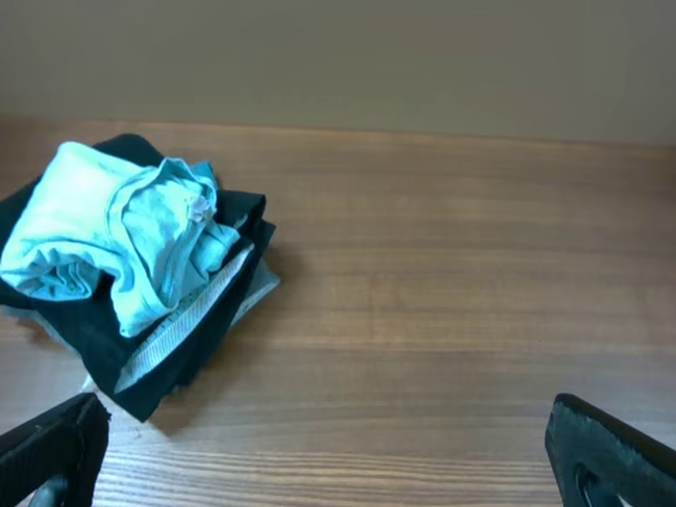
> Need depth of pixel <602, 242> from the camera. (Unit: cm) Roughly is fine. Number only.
67
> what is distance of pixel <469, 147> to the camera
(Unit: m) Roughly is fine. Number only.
0.76
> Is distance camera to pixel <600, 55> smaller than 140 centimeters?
Yep.
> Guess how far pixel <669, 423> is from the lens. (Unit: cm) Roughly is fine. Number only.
53
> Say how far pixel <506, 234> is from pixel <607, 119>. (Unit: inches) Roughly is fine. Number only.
11
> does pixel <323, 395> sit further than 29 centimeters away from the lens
Yep.
